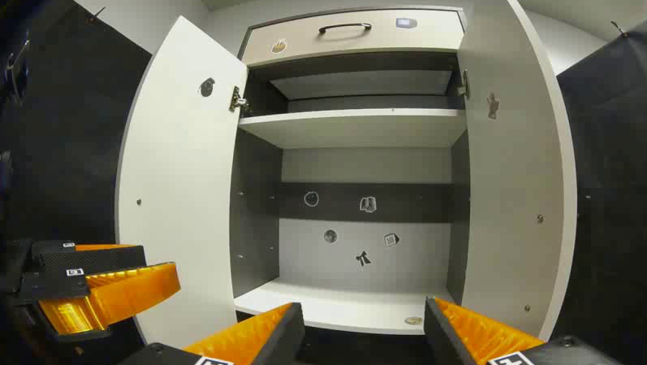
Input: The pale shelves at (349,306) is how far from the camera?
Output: About 51.9 centimeters
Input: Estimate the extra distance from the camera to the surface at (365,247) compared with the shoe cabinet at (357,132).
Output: About 11.7 centimeters
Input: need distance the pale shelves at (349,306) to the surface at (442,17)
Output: About 79.2 centimeters
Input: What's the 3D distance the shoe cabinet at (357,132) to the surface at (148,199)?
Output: About 45.8 centimeters
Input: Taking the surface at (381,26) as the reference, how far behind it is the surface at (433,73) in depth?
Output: About 7.2 centimeters
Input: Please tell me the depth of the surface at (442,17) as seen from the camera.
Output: About 43.4 centimeters
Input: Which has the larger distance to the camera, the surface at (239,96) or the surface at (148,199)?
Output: The surface at (239,96)
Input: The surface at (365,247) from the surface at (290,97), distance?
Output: About 57.1 centimeters
